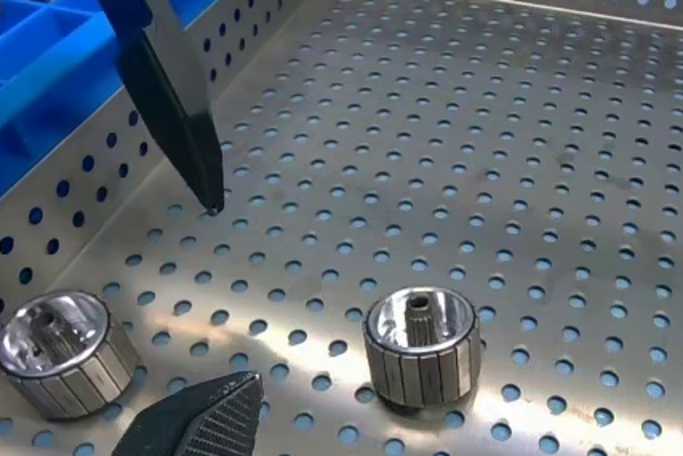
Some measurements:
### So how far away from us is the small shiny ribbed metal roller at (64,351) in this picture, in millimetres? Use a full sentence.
From the viewpoint of this photo, the small shiny ribbed metal roller at (64,351) is 201 millimetres away.

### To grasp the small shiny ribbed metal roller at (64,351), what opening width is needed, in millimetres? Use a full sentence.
The width of the small shiny ribbed metal roller at (64,351) is 42 millimetres.

